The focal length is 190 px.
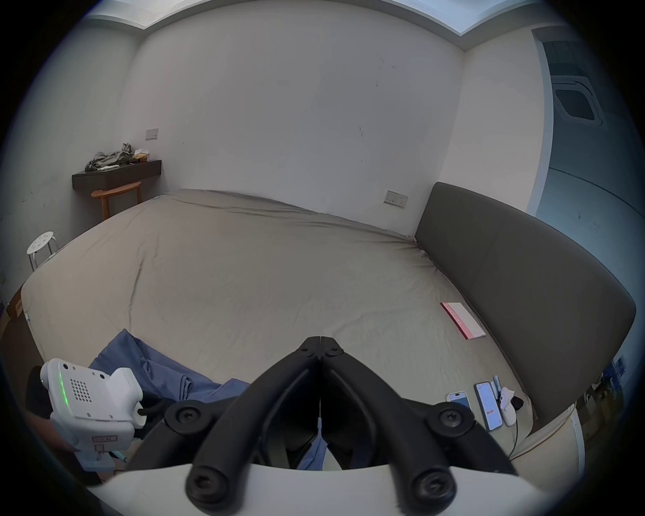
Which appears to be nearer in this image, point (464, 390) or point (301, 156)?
point (464, 390)

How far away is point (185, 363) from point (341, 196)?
130.6 centimetres

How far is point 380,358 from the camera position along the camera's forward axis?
0.424 meters

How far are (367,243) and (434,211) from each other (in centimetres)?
59.8

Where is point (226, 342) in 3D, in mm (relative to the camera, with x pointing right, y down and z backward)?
(-215, 187, -363)

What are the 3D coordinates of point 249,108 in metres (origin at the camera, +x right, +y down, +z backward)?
(-0.521, -1.061, -1.007)

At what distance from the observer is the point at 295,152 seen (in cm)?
117.9

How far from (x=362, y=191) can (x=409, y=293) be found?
0.863m

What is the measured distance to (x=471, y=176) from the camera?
877 mm

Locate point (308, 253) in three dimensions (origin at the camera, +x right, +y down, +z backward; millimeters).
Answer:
(-62, -21, -806)

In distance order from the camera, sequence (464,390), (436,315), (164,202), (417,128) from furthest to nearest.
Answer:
(417,128) > (164,202) > (436,315) > (464,390)

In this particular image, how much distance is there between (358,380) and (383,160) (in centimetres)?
141.2

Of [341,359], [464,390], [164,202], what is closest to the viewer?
[341,359]

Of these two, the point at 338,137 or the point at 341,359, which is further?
the point at 338,137

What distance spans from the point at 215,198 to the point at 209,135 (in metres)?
0.527

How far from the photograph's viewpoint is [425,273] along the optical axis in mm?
923

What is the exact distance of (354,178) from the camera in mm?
1265

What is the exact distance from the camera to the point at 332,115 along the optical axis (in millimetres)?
1051

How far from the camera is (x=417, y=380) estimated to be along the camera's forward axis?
37.5 centimetres

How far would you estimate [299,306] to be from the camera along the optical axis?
0.526 m

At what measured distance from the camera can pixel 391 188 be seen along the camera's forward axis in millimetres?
1290

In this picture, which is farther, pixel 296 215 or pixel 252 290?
pixel 296 215

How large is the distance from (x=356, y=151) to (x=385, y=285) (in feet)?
3.133
